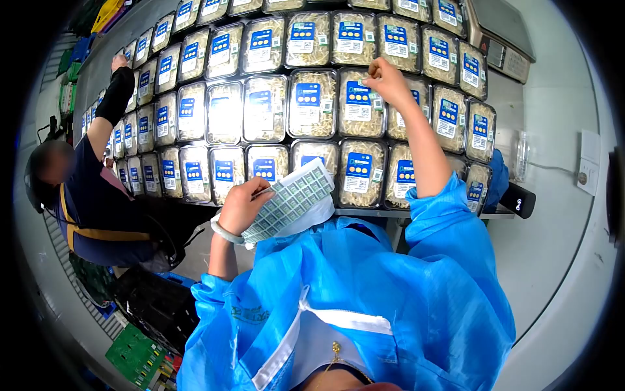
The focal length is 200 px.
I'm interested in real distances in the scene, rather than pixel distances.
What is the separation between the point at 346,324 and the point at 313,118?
432 mm

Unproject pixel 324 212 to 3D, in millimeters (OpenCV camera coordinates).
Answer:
(19, 36, 486)

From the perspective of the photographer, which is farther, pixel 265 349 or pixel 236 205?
pixel 236 205

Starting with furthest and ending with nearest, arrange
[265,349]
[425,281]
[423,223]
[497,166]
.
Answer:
1. [497,166]
2. [423,223]
3. [425,281]
4. [265,349]

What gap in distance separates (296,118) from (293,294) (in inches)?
15.70

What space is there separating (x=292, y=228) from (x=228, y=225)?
0.186m

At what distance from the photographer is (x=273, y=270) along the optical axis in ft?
0.863

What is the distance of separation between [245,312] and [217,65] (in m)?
0.598

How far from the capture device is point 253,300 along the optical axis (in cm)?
25.2

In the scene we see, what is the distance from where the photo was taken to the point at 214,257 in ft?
1.052

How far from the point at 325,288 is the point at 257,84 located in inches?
19.00

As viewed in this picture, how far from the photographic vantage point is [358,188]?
499 mm

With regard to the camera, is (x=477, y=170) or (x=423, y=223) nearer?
(x=423, y=223)

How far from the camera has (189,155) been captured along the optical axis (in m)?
0.512

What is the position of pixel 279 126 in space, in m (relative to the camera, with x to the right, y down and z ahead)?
(-0.094, -0.177, 0.475)

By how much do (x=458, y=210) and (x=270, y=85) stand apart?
0.501m

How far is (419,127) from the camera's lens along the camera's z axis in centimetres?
30.8

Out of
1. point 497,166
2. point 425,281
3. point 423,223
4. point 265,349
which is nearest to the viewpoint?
point 265,349

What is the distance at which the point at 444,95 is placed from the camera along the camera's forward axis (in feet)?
1.307

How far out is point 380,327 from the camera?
13.7 centimetres

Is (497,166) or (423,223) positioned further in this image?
(497,166)

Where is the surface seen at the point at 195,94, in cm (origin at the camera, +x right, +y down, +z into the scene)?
(-35.3, -29.8, 44.6)

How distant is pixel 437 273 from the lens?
0.173 m
